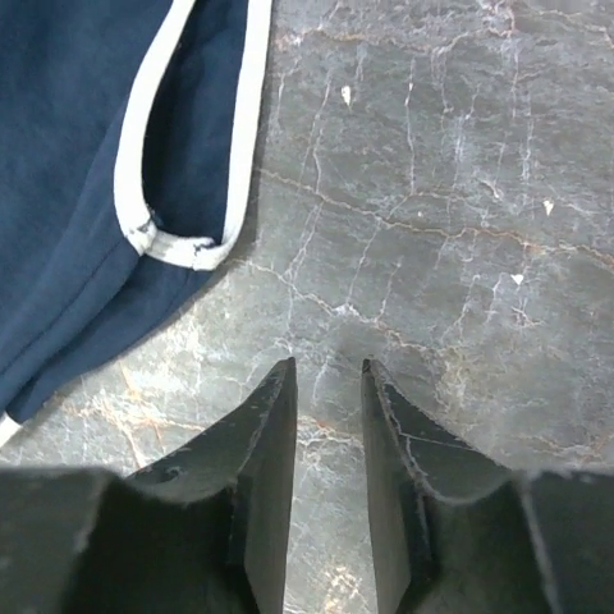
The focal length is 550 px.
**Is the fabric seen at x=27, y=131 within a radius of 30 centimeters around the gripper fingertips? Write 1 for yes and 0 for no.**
1

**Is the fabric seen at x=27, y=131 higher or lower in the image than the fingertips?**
higher

